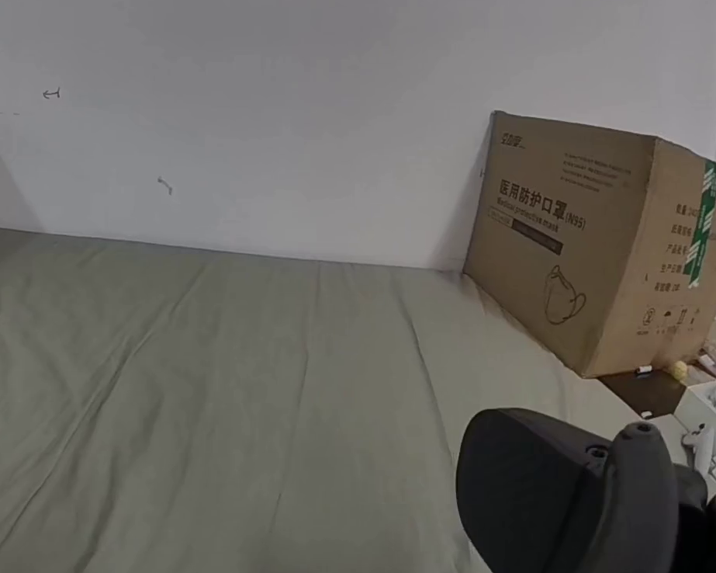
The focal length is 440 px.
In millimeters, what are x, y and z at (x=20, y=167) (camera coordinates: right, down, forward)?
(-880, -298, 890)

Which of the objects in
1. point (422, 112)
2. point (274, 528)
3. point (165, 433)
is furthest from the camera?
point (422, 112)

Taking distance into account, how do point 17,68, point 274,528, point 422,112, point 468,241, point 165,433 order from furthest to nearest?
point 468,241 → point 422,112 → point 17,68 → point 165,433 → point 274,528

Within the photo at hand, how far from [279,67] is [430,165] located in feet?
1.66

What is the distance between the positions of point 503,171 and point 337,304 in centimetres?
62.5

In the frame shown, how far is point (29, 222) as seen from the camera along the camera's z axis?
0.96 metres

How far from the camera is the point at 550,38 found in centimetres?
120.1

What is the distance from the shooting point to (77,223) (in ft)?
3.29

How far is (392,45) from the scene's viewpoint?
1.07m

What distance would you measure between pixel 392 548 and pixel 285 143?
95.1 cm

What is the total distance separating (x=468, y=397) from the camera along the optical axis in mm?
747

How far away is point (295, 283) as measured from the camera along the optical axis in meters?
1.04

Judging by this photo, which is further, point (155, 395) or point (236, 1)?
point (236, 1)

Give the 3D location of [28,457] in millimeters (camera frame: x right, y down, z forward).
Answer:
(-348, 216, 382)

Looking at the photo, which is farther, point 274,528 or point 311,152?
point 311,152

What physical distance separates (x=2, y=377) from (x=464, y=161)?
1.24 meters

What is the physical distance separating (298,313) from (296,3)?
76.0cm

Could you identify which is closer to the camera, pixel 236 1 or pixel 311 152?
pixel 236 1

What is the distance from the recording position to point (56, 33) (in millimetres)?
783

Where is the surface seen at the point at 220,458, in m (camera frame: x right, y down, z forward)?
(-0.151, 0.213, 0.497)

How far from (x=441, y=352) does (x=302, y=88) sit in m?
0.72

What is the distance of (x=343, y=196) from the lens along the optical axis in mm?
1198

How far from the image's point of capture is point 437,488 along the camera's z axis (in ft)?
1.77
